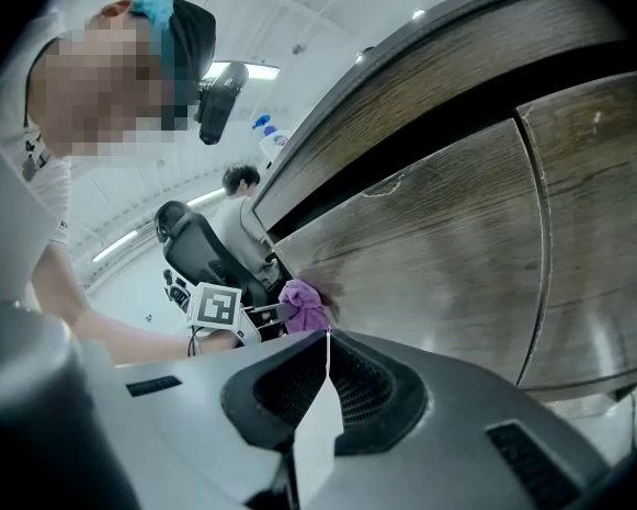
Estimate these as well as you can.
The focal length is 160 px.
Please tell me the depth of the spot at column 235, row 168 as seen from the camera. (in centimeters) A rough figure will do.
88 cm.
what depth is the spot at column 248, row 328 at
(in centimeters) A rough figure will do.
23 cm.
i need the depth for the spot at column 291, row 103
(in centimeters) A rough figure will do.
257 cm.
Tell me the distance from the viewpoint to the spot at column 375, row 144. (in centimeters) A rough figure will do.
12 cm.
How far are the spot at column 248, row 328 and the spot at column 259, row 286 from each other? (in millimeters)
641 mm.
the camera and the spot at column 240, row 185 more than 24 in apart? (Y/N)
Y.
